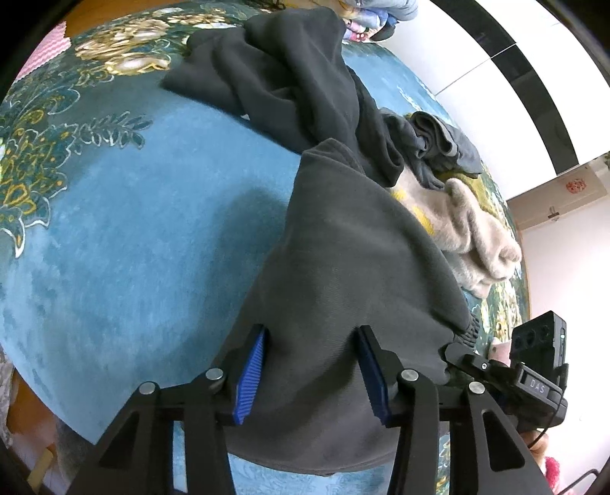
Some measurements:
Query: Which is more close to camera, the blue bedspread at (133, 236) or the spot at (265, 167)?
Result: The blue bedspread at (133, 236)
Query: Report the point-to-point distance between the spot at (402, 189) and the beige fleece at (473, 236). Measure in cm.
Result: Roughly 13.8 centimetres
Query: Pick the farther one: the small dark grey garment at (438, 149) or the grey trousers at (354, 274).
Result: The small dark grey garment
Query: what is distance of the spot at (456, 110) to the camera
Measure in cm.
Result: Roughly 111.4 centimetres
Query: What's the depth to the spot at (116, 270)? Measure in cm.
Result: Roughly 13.7 centimetres
Query: What is the distance between the camera and the beige fleece at (473, 236)? Measure in cm.
Result: Roughly 29.7 centimetres
Query: What distance separates the spot at (314, 194) from the camera? Measure in cm.
Result: Roughly 14.0 centimetres
Query: I'd like the distance from the camera to the spot at (402, 189). Measure in cm.
Result: Roughly 33.1 centimetres
